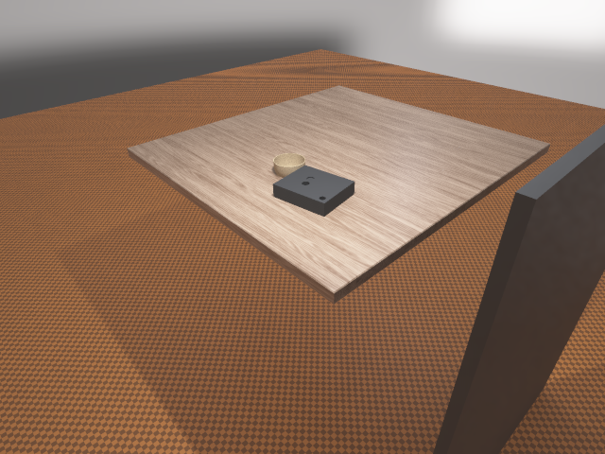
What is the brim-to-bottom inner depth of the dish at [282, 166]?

~0.033 m.

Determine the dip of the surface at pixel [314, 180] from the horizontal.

~3 deg.

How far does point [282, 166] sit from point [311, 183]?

~0.120 m.

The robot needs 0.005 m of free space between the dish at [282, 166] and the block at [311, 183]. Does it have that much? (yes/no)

Yes.

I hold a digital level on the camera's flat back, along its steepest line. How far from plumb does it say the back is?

~34 deg.

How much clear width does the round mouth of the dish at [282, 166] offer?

~0.081 m.

